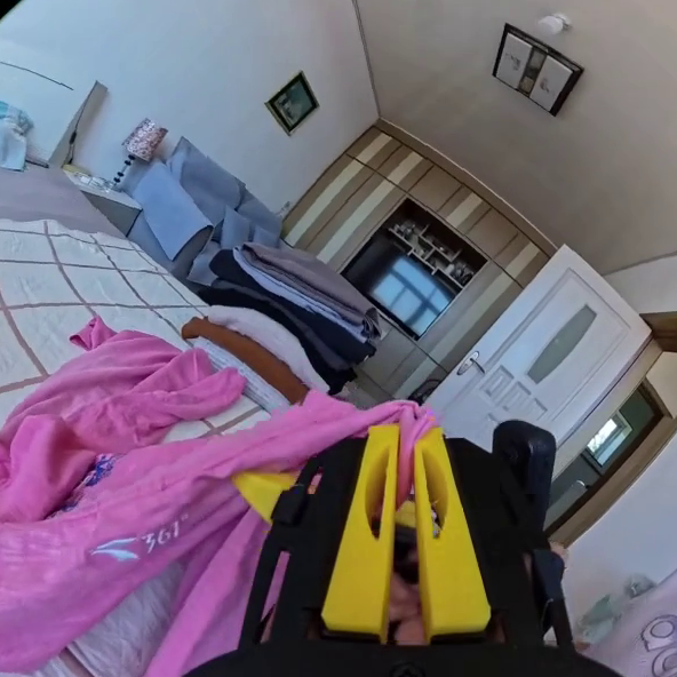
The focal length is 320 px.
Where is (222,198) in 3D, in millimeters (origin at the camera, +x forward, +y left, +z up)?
(2668, 1008, 1241)

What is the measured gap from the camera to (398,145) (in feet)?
12.850

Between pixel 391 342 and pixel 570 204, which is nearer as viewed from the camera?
pixel 570 204

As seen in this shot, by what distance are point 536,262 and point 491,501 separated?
4.365 meters

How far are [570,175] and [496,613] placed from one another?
340.1 cm

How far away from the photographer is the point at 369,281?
14.004ft

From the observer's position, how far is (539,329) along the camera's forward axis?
79.45 inches

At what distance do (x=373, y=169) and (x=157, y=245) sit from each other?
305.2cm

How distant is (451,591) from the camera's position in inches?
2.01

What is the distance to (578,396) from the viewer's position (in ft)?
6.154

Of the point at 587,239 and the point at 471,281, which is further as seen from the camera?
the point at 471,281

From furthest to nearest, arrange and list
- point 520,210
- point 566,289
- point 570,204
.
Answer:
point 520,210 → point 570,204 → point 566,289

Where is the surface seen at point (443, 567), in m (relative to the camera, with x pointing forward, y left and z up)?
(0.057, -0.023, -0.051)

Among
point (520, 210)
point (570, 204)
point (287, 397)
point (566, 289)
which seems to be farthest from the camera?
point (520, 210)

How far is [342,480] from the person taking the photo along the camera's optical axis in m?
0.090

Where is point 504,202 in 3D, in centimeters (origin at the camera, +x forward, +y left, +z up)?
(362.0, -196.3, 182.7)

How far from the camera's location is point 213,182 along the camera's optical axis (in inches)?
97.80

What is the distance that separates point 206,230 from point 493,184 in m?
3.294

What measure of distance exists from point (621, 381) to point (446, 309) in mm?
2357

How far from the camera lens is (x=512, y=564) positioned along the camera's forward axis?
0.054 m

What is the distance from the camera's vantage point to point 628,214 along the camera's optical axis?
199.1 cm

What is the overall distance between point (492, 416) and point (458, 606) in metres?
2.375

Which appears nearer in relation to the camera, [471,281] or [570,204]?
[570,204]
